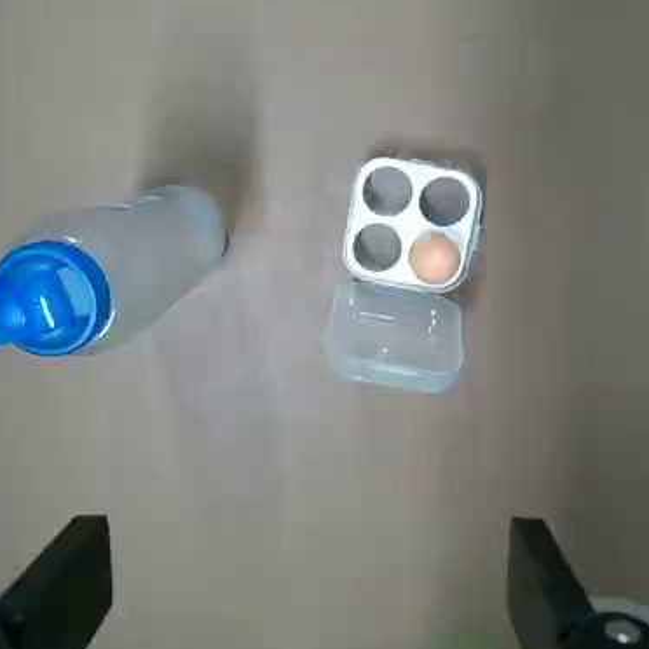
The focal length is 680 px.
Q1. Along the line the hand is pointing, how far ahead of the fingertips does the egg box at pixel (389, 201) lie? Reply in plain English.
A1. In the pointing direction, the distance still to close between the jaws and the egg box at pixel (389, 201) is 43 centimetres.

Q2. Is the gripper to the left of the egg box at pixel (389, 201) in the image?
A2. Yes.

